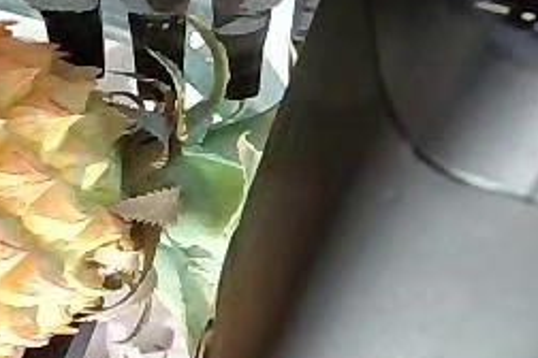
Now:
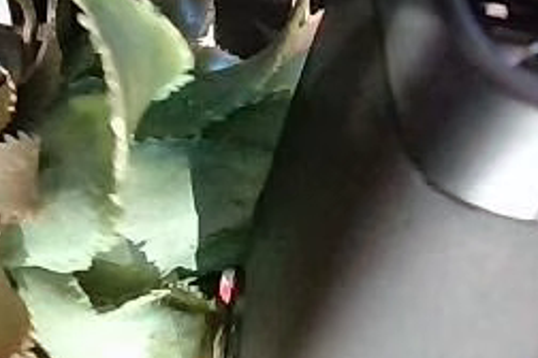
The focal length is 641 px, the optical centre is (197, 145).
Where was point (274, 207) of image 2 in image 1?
on the gripper
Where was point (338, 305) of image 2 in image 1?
on the gripper
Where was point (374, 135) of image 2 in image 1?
on the gripper
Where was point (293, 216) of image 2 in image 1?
on the gripper
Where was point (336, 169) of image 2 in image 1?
on the gripper
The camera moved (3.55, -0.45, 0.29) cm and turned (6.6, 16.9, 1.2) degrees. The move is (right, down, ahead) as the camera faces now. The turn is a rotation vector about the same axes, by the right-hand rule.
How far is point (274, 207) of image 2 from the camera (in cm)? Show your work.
In image 1: it moves with the camera, so can't triangulate
Depth ~ 7.5 cm
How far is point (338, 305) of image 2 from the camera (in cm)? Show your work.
In image 1: it moves with the camera, so can't triangulate
Depth ~ 6.7 cm
